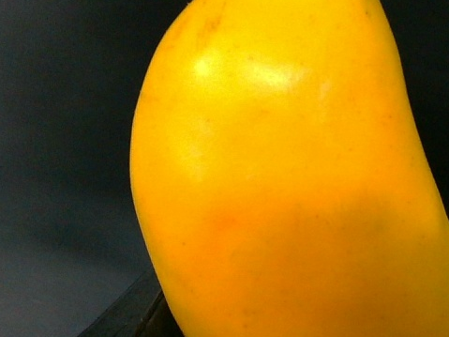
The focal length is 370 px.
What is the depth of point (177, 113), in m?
0.062
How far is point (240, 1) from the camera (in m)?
0.063
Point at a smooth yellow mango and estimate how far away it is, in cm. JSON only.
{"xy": [301, 243], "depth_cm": 5.9}
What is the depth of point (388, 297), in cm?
6.1
